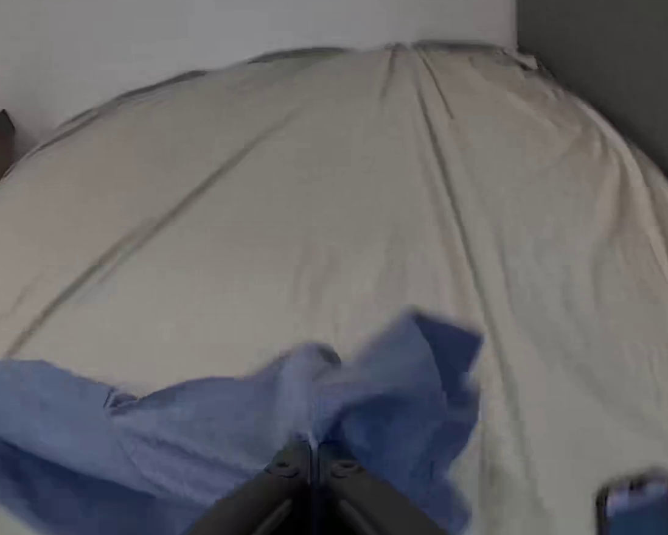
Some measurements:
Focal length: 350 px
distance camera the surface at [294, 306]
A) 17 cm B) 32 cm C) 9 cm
B
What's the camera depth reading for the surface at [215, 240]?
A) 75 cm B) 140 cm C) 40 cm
C
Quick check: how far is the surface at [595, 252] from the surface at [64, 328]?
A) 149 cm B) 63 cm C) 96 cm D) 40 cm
B
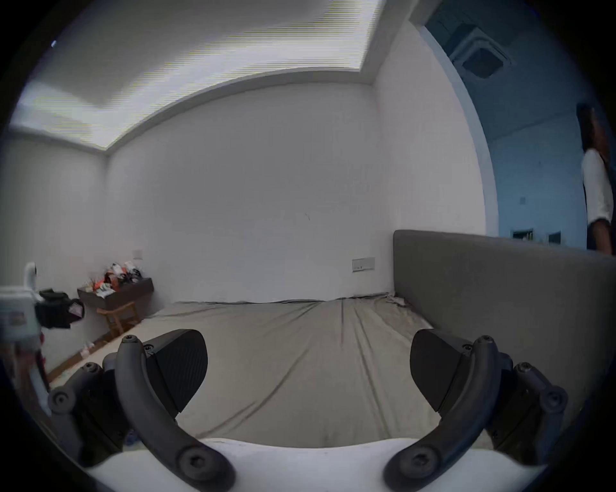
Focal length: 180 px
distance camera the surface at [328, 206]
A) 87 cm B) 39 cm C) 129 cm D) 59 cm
C
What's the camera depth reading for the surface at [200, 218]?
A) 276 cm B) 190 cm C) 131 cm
C
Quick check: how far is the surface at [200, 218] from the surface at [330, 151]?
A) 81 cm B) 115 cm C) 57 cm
B
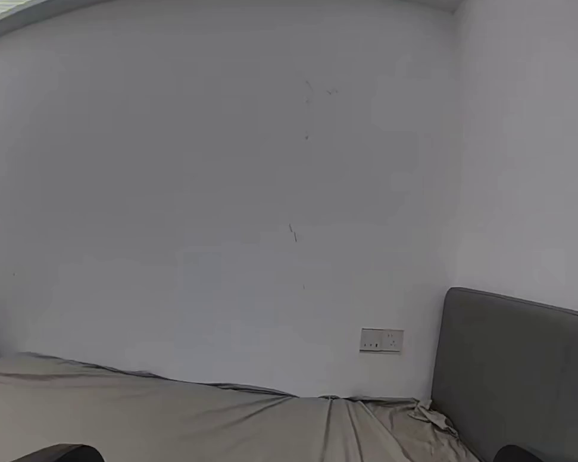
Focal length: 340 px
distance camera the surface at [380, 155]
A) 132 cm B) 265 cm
A
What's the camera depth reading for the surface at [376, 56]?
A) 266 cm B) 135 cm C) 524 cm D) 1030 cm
B
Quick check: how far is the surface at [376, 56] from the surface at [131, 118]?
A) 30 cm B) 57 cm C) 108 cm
C
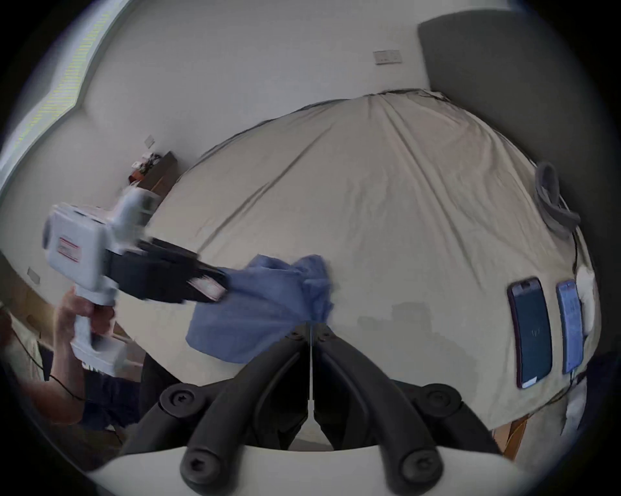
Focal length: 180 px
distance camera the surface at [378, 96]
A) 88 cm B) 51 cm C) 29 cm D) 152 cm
A
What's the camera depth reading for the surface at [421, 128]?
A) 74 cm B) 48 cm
B
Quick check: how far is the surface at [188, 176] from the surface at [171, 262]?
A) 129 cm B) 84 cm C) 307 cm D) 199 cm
A
